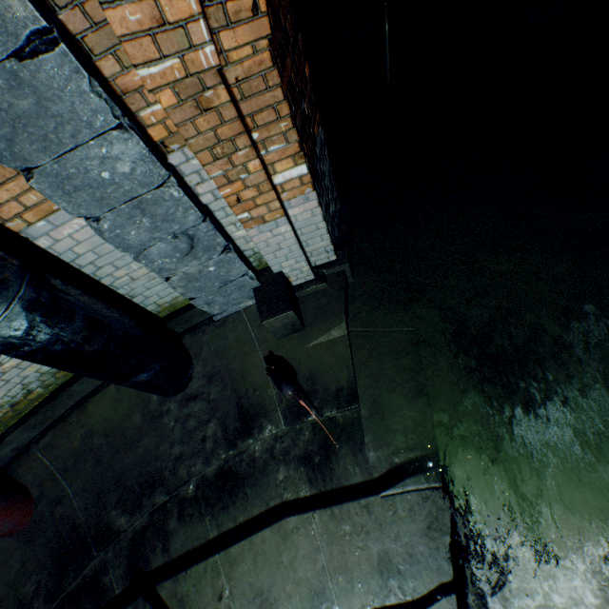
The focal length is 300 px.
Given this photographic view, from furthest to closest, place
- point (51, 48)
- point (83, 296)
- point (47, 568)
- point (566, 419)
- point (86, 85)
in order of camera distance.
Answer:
point (47, 568) > point (566, 419) > point (83, 296) > point (86, 85) > point (51, 48)

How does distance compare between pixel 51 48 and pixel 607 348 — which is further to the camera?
pixel 607 348

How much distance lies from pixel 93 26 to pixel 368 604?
13.2 ft

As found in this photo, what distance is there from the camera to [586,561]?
2412 mm

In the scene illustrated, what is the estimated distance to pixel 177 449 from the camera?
3.21 m

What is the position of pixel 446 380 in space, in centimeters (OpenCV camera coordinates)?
(145, 77, 310)

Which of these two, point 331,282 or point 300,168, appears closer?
point 300,168

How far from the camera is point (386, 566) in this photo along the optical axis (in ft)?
8.02

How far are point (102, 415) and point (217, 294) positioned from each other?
195cm

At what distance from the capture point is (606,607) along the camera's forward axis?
7.65 ft

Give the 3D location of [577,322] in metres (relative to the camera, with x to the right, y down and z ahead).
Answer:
(2.70, 0.17, 3.01)

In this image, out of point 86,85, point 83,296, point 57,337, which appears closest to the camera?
point 86,85

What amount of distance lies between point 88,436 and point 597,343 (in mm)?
5285

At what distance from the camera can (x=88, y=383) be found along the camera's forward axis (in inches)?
130

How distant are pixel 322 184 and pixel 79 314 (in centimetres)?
223

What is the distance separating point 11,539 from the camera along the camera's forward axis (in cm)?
318

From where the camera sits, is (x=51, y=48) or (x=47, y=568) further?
(x=47, y=568)

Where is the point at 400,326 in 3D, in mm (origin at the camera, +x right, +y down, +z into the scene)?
(1048, 245, 3338)

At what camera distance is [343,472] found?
111 inches

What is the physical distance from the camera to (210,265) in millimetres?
2658

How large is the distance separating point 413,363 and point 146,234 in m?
2.69

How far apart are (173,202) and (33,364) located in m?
2.29

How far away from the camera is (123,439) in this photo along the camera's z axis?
334 centimetres
